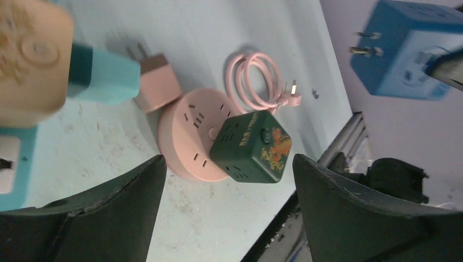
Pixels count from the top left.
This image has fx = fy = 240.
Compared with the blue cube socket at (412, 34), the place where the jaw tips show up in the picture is lower.
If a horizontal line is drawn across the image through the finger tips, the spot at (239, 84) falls above it.
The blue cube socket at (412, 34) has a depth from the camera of 15.6 centimetres.
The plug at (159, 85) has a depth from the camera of 21.7 centimetres.
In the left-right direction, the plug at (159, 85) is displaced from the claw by 6.5 centimetres left.
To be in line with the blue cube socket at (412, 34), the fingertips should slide 12.3 centimetres right.
